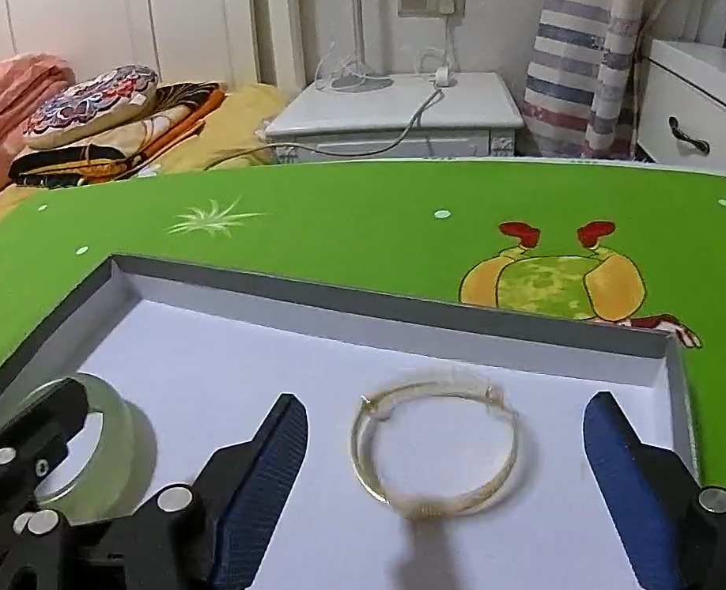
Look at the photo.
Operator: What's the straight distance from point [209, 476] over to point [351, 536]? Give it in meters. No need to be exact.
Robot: ~0.09 meters
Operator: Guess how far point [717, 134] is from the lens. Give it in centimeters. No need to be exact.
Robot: Point [717, 134] sits about 47 centimeters away.
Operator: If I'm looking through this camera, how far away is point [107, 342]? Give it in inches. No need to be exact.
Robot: 10 inches or so.
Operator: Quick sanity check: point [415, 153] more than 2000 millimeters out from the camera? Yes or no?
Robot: no
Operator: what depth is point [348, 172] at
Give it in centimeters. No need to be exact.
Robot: Around 38 centimeters.
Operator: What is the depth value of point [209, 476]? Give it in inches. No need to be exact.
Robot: Roughly 3 inches.
